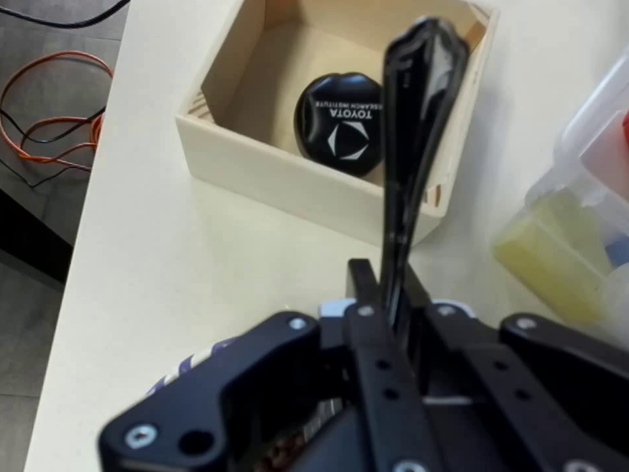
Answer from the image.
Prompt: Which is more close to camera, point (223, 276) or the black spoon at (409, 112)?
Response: the black spoon at (409, 112)

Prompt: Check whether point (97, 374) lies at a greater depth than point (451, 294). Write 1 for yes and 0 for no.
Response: 0

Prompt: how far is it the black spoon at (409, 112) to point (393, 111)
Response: 0.005 metres

